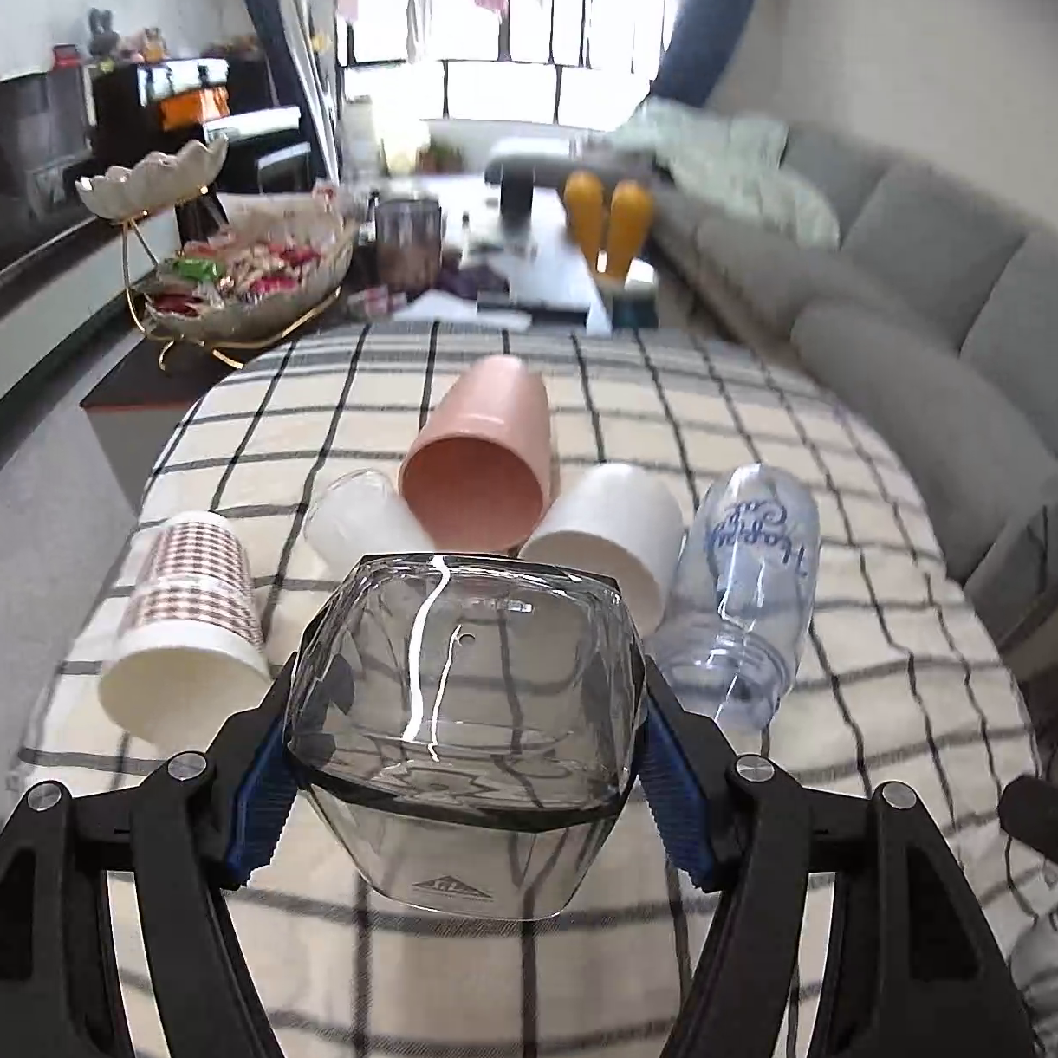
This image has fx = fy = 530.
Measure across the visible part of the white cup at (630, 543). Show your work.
True size ~ 6.0 cm
Edges: (558, 498), (674, 572)
Size in pixels = sqrt((674 - 558)**2 + (572 - 498)**2) = 138 px
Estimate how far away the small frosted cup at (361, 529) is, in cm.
24.4
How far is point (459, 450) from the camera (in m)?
0.246
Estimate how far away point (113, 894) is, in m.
0.144
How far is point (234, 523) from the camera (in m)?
0.291
